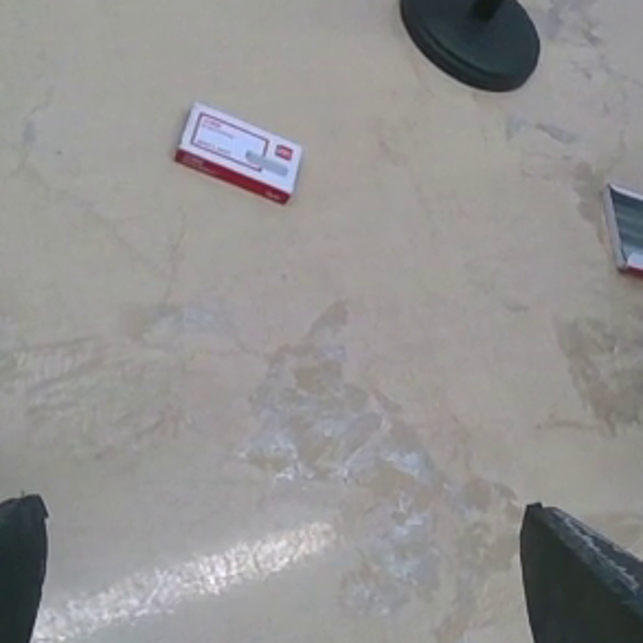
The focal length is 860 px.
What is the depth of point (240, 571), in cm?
39.0
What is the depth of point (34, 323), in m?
0.402
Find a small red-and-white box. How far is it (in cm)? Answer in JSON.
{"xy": [235, 152], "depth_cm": 48.5}
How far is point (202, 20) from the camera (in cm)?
53.6
